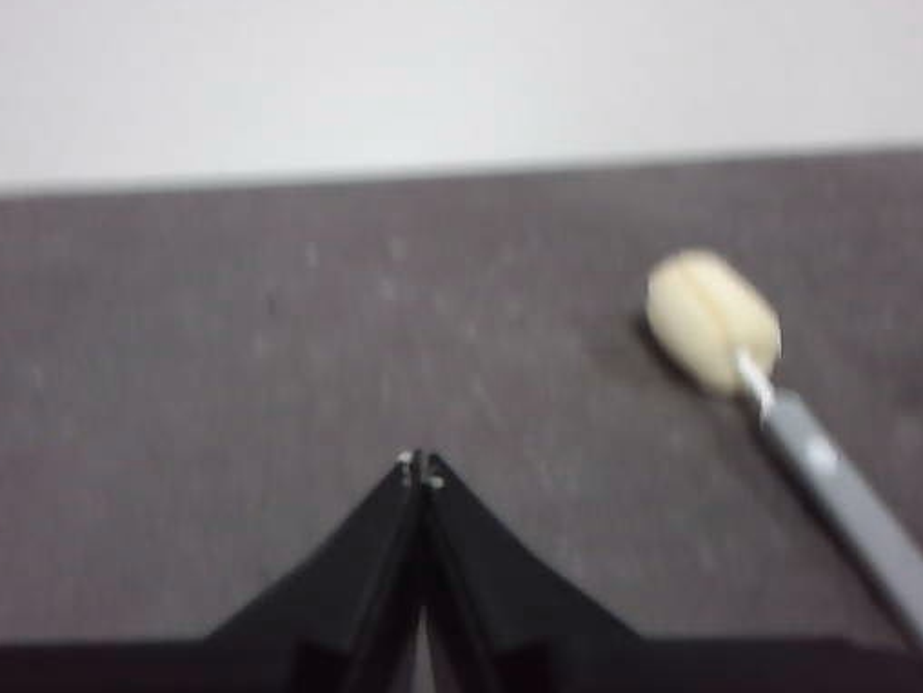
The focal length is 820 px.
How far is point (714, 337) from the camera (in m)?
0.414
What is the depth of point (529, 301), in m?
0.523
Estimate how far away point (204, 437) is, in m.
0.388
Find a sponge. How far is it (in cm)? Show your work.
Position in the image: (707, 315)
Edge pixels: (673, 359), (749, 283)
Apparent size = √((749 - 673)² + (359 - 283)²) = 107 px
Real size ≈ 5.7 cm
Distance from the camera = focal length · real size / apparent size = 820 · 5.7 / 107 = 43.7 cm
